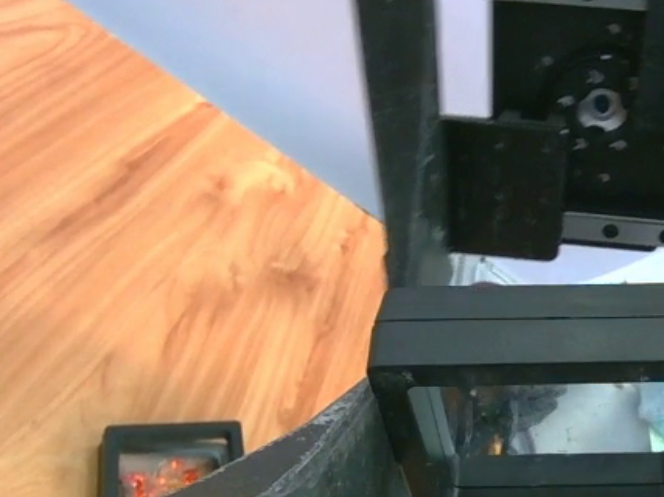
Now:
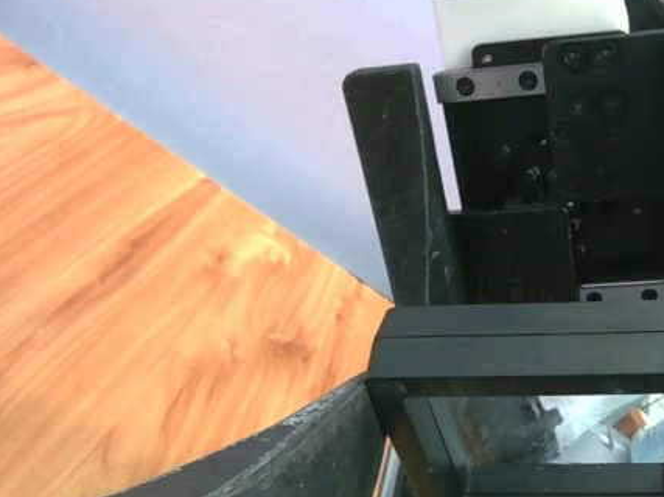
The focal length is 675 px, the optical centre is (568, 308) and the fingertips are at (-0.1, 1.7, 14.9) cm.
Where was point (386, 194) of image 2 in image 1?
[382, 88]
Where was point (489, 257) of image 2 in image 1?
[477, 169]
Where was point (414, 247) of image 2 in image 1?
[406, 149]
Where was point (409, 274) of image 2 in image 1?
[399, 177]
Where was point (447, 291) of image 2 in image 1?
[433, 202]
